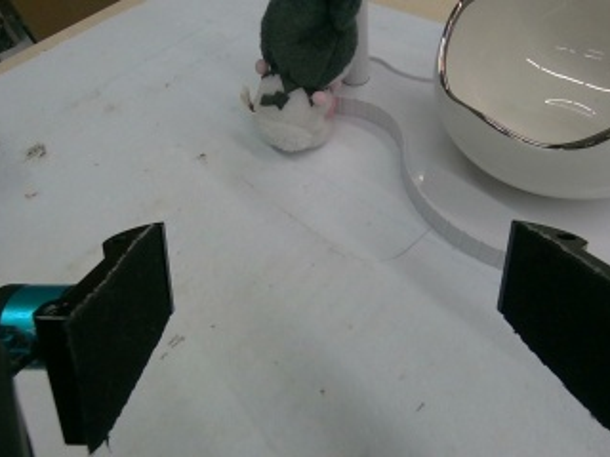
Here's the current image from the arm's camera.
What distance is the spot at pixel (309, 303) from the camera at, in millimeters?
Its depth is about 221 mm.
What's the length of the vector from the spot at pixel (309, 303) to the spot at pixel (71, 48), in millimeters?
It's about 428 mm.
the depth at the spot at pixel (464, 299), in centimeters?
Maybe 21.3 cm.
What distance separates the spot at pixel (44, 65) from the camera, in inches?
Maybe 17.2 in.
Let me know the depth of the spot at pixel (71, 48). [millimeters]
About 453 mm.
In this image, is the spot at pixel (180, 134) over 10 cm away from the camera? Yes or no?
Yes.
